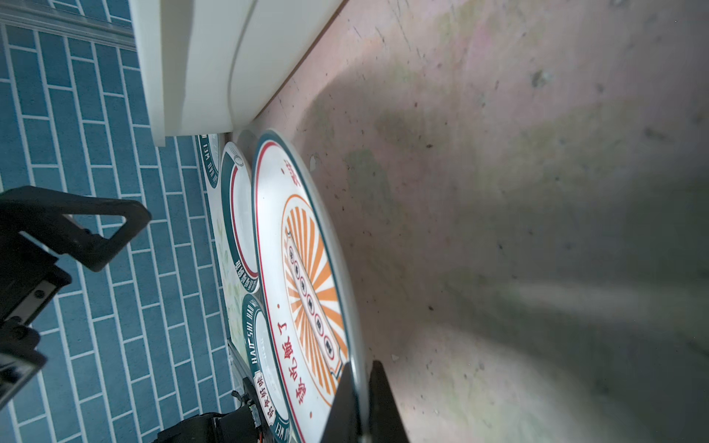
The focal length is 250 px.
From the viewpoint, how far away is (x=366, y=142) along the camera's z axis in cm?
14.0

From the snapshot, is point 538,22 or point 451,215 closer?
point 538,22

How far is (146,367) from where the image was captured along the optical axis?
1.951ft

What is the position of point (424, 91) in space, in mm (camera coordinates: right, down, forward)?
(28, -55, 107)

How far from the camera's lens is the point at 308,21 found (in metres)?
0.135

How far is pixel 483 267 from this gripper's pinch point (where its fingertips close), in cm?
6.2

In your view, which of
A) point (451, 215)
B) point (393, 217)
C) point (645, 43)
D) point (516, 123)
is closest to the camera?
point (645, 43)

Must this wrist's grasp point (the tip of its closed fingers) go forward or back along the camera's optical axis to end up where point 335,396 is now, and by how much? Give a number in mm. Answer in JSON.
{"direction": "back", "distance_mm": 18}

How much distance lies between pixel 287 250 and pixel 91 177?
670 mm

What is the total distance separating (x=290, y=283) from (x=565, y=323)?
0.152 metres

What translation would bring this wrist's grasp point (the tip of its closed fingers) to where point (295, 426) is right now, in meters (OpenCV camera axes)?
(-0.042, 0.072, 0.071)

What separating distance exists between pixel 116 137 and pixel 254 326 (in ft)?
1.864

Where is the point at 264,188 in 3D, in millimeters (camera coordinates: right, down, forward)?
(-64, -26, 168)

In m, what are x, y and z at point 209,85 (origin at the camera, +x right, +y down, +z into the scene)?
(-0.099, -0.089, 0.164)

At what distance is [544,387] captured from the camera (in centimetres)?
8.6

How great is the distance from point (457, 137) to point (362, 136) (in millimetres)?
58

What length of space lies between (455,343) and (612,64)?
10.2 cm

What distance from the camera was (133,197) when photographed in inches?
23.35

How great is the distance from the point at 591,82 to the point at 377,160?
0.086 meters

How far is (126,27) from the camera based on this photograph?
1.876 feet

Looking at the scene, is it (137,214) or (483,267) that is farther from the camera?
(137,214)

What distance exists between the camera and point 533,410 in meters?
0.090

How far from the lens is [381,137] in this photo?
0.130 meters

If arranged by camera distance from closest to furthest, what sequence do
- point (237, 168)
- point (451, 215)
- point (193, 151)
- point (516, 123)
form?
1. point (516, 123)
2. point (451, 215)
3. point (237, 168)
4. point (193, 151)

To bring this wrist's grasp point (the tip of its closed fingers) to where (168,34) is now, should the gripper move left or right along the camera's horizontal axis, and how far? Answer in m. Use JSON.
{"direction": "left", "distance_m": 0.082}

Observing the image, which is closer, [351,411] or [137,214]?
[351,411]

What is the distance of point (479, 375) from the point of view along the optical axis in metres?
0.105
